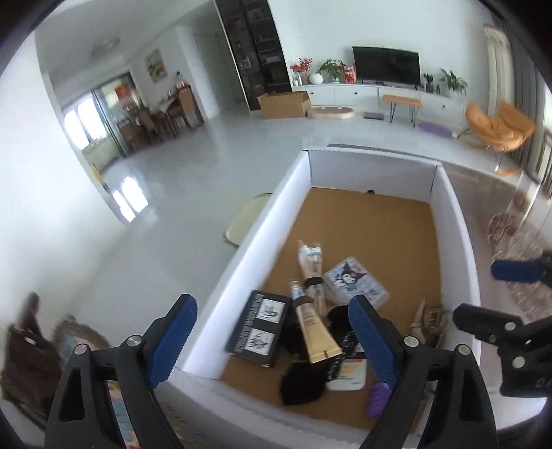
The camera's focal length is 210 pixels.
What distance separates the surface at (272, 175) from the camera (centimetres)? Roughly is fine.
Around 173 cm.
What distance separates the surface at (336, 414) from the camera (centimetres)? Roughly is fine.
Around 19 cm.
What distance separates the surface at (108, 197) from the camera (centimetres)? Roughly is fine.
Around 255 cm.
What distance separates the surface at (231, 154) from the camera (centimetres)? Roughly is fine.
Around 225 cm.
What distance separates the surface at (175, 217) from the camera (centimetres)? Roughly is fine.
Around 171 cm.
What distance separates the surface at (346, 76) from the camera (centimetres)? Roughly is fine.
Around 208 cm.
